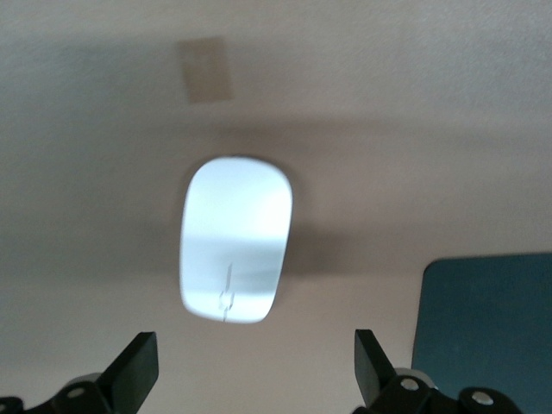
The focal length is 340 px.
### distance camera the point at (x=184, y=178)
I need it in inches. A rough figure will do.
8 inches

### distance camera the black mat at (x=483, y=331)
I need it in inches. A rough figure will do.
9 inches

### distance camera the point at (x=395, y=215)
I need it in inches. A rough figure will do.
8 inches

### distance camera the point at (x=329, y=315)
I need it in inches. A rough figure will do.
9 inches

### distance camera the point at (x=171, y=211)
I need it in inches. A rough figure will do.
8 inches

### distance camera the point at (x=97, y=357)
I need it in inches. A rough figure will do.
10 inches

